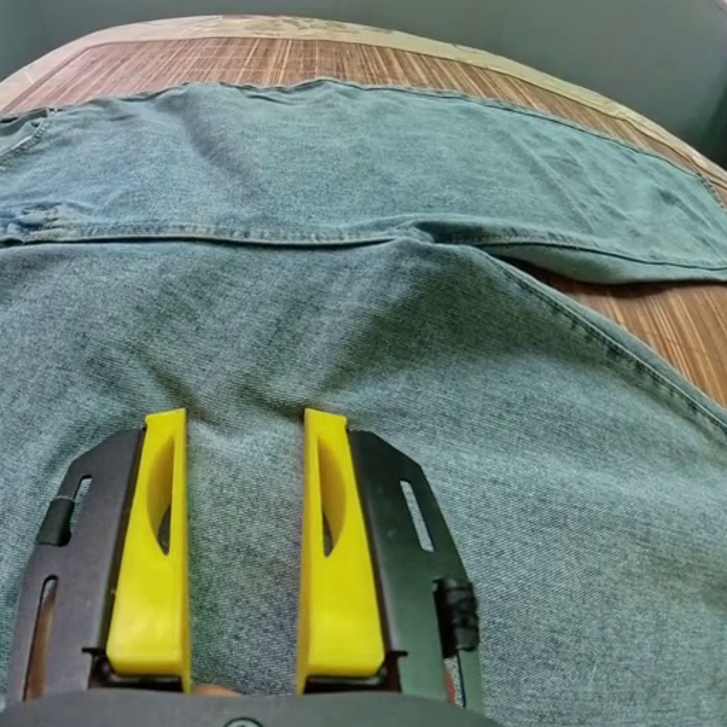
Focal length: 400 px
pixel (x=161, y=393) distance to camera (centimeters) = 16
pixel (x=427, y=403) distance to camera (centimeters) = 19
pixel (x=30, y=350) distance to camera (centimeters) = 16
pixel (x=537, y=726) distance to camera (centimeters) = 11
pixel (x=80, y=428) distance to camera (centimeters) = 14
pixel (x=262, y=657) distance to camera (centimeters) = 11
